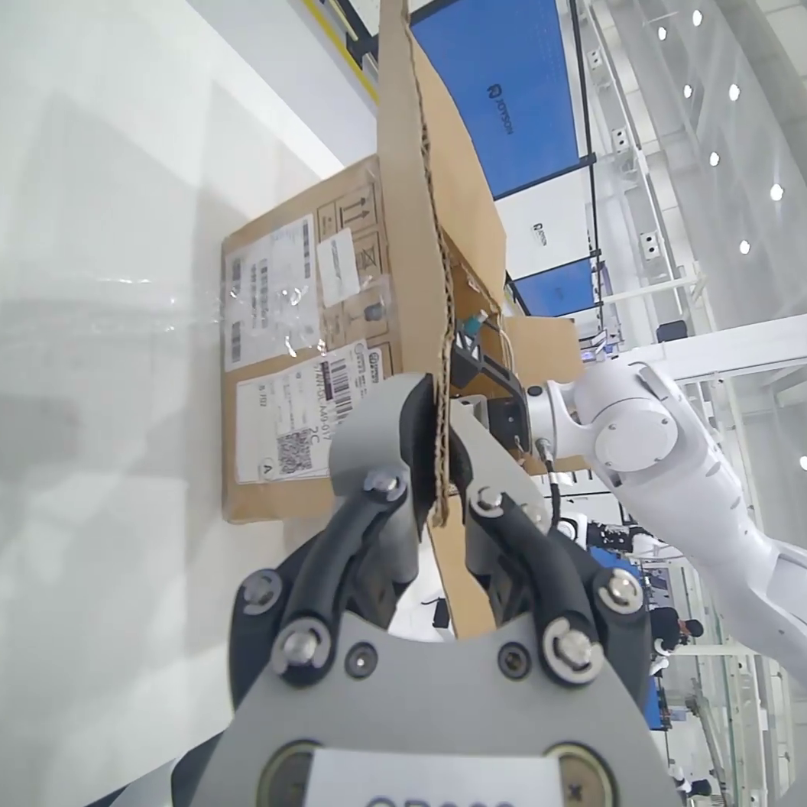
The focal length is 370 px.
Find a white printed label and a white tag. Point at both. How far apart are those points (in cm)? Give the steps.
White printed label: at (290, 413), depth ≈ 24.0 cm
White tag: at (337, 256), depth ≈ 23.7 cm
Offset across the image ≈ 10.8 cm
Depth offset = 24.0 − 23.7 = 0.3 cm
Straight-line distance = √(offset across the image² + depth offset²) = √(10.8² + 0.3²) = 10.8 cm
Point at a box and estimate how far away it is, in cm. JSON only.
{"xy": [348, 286], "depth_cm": 22.9}
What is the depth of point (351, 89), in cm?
179.8
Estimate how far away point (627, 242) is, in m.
5.23
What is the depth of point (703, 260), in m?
5.14
